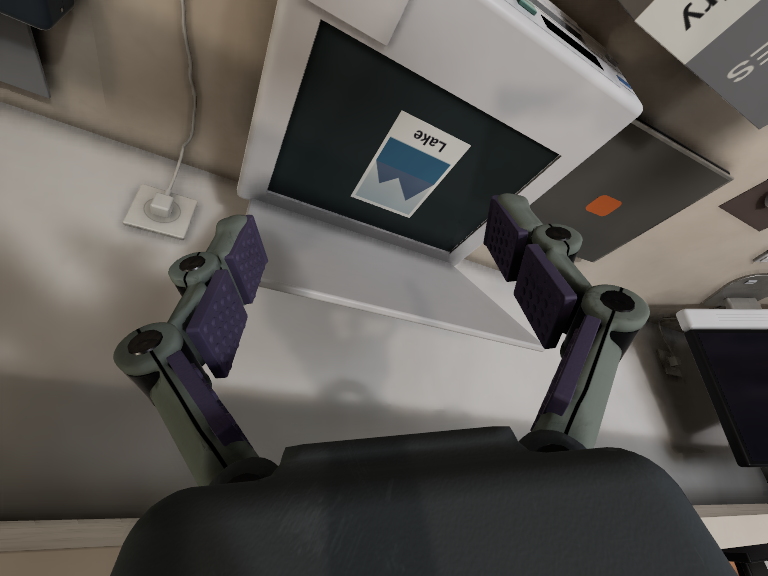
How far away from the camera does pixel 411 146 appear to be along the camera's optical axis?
43.5 cm

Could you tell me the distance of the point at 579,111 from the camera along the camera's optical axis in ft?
1.289

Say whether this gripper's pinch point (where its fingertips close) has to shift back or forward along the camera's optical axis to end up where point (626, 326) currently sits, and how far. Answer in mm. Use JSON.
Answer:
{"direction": "back", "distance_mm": 54}

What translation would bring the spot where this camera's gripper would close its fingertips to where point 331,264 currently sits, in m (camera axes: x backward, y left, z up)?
(-0.242, 0.054, 0.006)

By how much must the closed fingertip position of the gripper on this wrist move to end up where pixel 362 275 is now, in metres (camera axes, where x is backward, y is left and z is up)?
(-0.249, 0.021, -0.006)

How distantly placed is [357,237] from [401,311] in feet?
0.756

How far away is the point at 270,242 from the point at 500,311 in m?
0.310

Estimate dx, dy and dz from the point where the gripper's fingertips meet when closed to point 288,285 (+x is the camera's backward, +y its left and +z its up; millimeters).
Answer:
(-155, 77, -18)

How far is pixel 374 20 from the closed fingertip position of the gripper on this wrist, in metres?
0.280

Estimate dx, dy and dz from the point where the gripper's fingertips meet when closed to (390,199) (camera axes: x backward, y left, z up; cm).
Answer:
(-37.3, -1.3, 11.0)

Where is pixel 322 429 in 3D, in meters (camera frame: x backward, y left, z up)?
(-0.530, 0.093, -0.214)

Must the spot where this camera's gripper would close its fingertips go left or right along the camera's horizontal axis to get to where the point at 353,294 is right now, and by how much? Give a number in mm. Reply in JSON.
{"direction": "left", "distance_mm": 25}

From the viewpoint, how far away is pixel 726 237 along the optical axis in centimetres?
81.5

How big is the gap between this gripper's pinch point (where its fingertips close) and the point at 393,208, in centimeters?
40.2

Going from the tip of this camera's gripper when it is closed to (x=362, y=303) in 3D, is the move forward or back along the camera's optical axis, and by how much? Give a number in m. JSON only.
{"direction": "forward", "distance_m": 0.182}

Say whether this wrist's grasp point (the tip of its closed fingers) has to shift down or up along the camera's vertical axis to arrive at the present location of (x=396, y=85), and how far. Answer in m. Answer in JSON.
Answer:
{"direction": "up", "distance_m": 0.195}

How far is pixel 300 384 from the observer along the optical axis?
546 millimetres

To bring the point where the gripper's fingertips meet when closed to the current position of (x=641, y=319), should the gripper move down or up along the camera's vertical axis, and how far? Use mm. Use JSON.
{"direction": "down", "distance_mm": 28}

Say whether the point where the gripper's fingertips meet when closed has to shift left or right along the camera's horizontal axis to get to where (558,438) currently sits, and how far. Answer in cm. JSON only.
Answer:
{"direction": "right", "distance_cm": 3.5}
